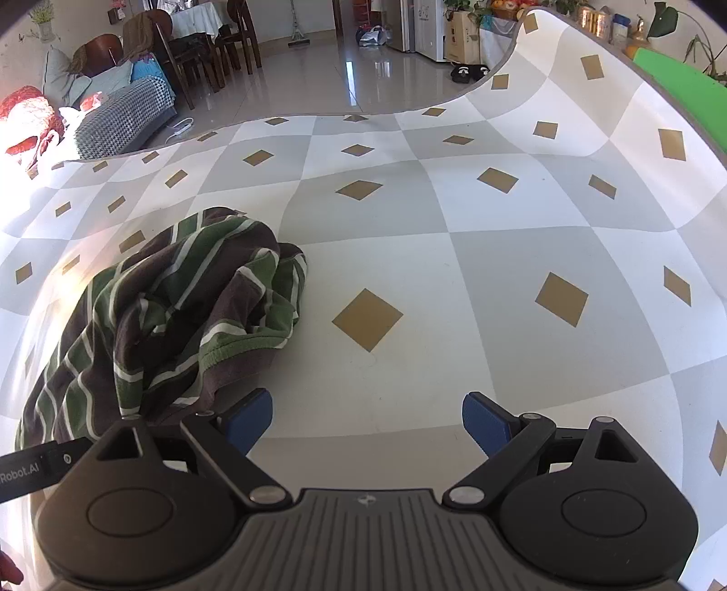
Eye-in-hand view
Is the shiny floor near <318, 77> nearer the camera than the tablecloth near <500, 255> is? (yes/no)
No.
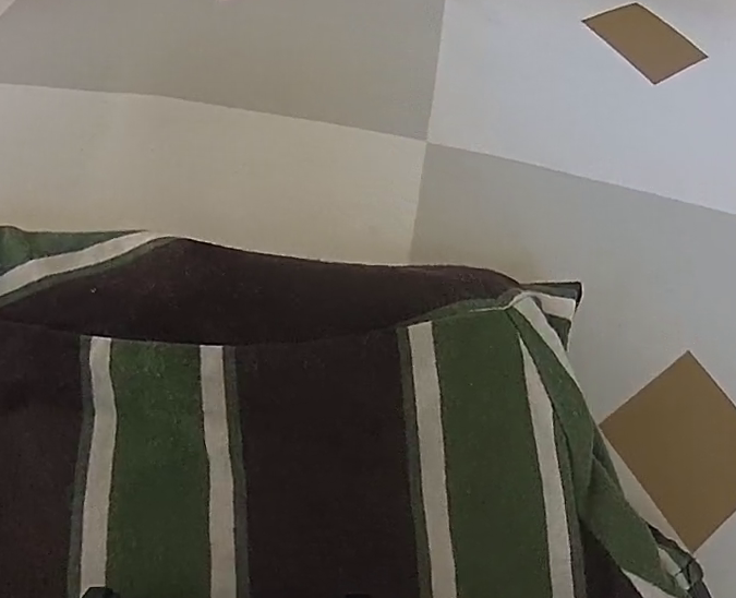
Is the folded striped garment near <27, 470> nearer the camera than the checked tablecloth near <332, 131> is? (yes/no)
Yes.
